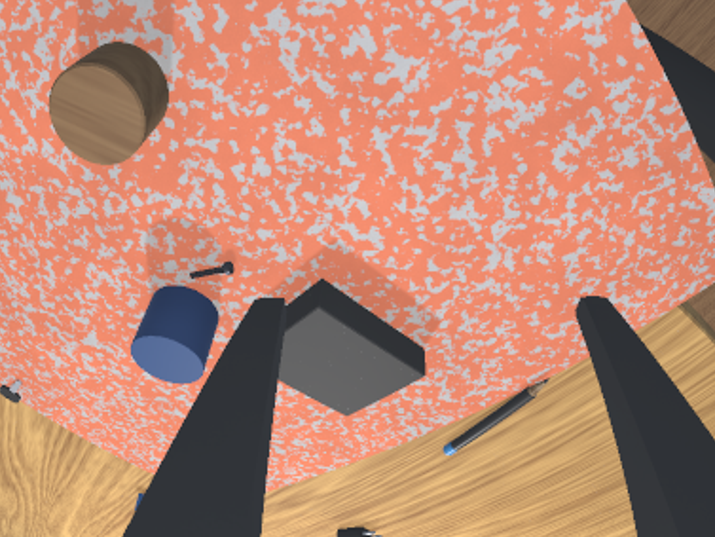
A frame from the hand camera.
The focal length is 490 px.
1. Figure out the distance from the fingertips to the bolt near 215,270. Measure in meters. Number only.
0.191
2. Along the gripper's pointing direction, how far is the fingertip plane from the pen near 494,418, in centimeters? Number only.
11.7
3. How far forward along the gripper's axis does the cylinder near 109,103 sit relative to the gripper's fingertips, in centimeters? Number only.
10.0
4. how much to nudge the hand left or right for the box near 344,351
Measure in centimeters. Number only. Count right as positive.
-2.7
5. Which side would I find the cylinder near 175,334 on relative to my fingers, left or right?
left
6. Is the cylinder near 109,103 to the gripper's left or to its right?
left
